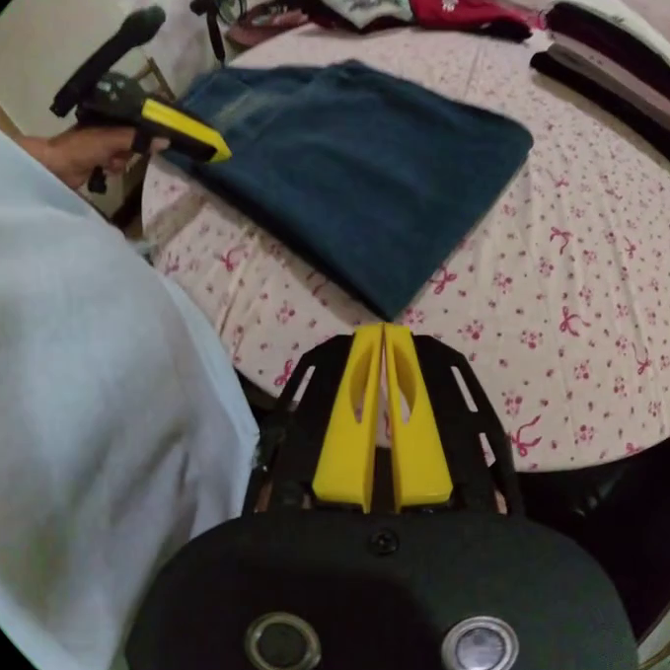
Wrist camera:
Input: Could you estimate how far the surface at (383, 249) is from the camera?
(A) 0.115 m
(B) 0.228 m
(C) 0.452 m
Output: B
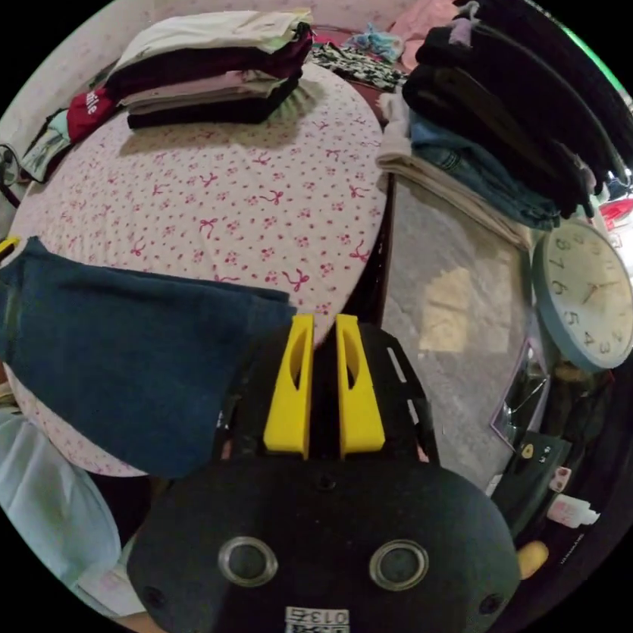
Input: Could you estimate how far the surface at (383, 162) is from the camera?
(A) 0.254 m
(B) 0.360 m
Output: A
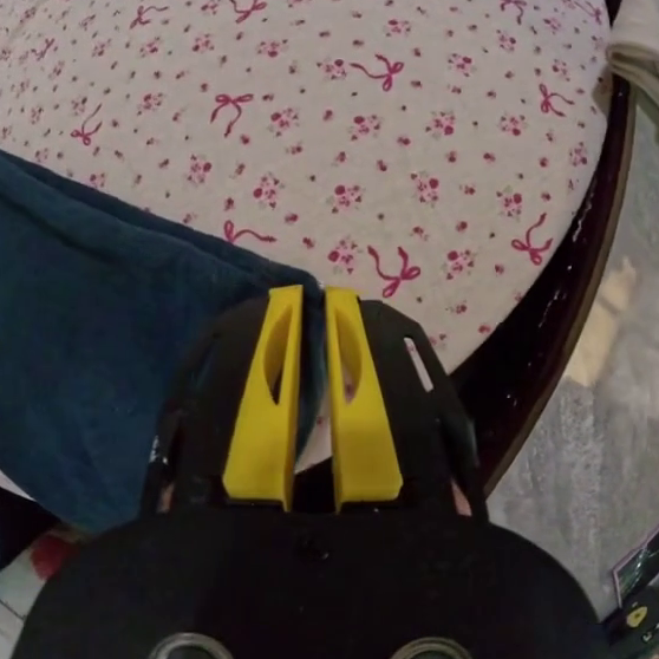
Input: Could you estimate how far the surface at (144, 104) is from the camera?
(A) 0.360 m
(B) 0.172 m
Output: B
